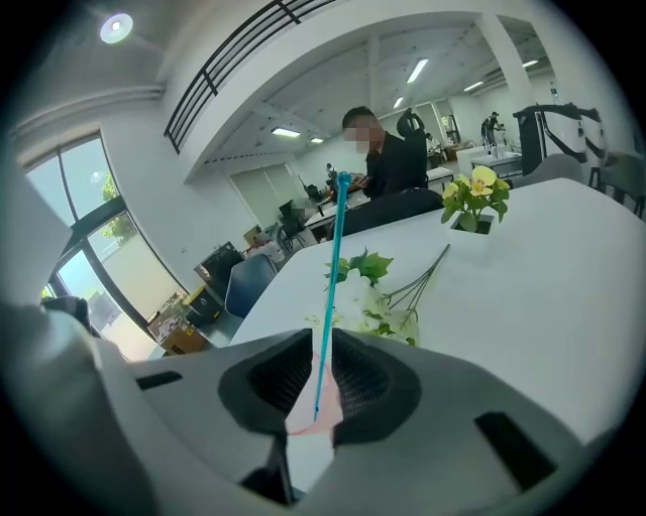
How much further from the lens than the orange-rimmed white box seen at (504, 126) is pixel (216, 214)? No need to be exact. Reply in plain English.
I don't see any orange-rimmed white box in this image.
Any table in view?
yes
